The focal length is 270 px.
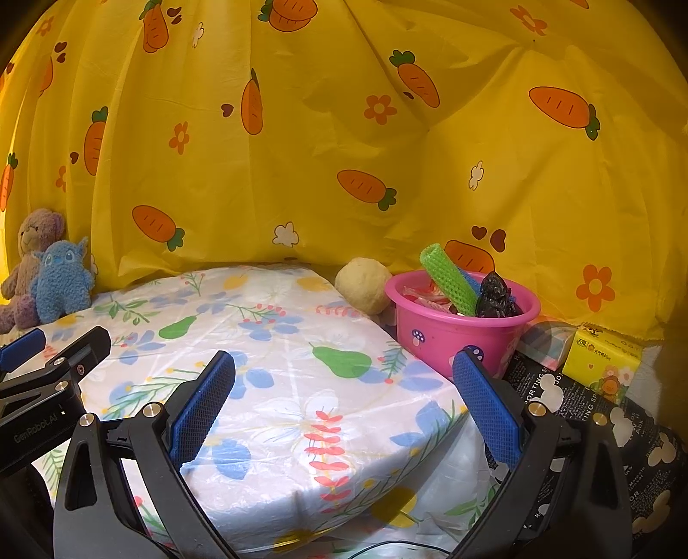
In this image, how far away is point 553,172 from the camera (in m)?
0.35

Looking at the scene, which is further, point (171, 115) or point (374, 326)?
point (171, 115)

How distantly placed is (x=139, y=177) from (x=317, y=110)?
500 millimetres

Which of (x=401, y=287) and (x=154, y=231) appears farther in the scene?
(x=154, y=231)

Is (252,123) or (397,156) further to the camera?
(397,156)

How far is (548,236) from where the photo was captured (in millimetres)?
397

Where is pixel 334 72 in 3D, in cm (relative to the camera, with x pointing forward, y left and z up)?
(51.6, 1.9, 52.6)

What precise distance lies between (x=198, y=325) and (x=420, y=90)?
0.72 metres

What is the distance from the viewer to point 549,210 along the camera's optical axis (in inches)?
15.05

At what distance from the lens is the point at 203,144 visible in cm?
48.1

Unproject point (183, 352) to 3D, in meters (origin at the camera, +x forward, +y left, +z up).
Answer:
(0.334, 0.235, -0.105)

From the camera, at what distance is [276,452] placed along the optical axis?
0.654ft

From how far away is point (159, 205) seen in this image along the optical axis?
1.787 ft

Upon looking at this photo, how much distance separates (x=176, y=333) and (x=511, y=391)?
46.2 centimetres

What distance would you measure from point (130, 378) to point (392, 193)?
2.375ft

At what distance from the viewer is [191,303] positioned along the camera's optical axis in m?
0.50

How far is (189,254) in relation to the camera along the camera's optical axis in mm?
603
